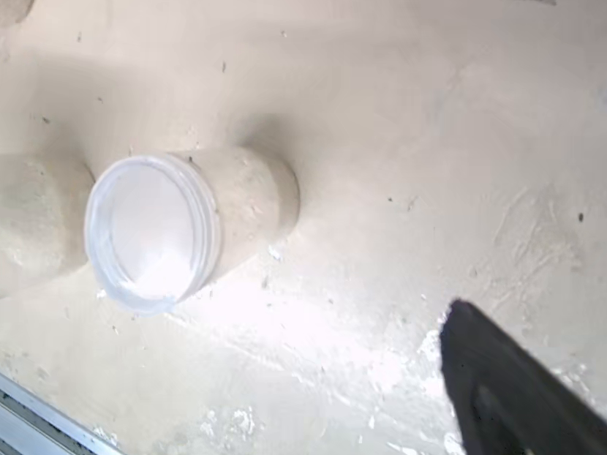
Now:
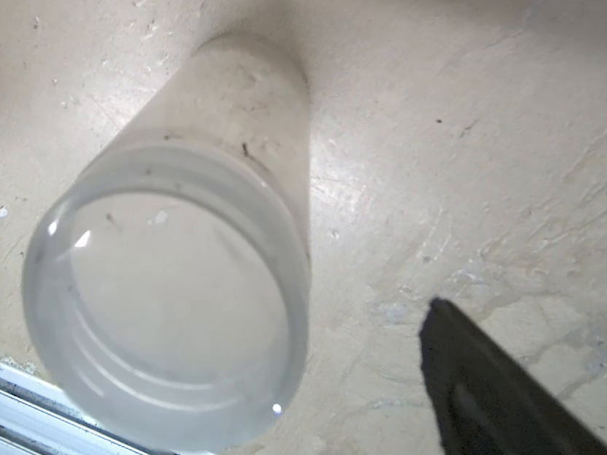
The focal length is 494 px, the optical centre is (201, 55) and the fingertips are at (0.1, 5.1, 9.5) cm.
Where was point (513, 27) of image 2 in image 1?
[426, 126]
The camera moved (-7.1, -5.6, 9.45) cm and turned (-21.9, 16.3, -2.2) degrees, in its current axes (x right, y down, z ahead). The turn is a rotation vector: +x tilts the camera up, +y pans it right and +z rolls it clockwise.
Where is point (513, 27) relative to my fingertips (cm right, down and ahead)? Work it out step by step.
In image 1: (426, 126)
Lens distortion: small
With the camera's turn undone = (426, 126) rotated by (21.9, -16.3, 2.2) degrees = (274, -59)
Shift in x = 274 - 513 = -239 px
Pixels from centre = 274 - 201 = 73 px
Depth = (focal length * move right - pixels from centre * move ahead) / shift = (494 * (-7.1) - 73 * 9.45) / (-239) = (-3507.4 - 689.85) / (-239) = -4197.25 / (-239) = 17.6 cm
Right of the camera = (x - centre x) * depth / focal length = (513 - 201) * 17.6 / 494 = 11.1 cm
Down from the camera = (y - centre y) * depth / focal length = (27 - 55) * 17.6 / 494 = -1.0 cm
From the fingertips = (right, down, depth) - fingertips = (11.1, -1.0, 17.6) - (0.1, 5.1, 9.5) = (11.0, -6.1, 8.1) cm
Between the fingers? no
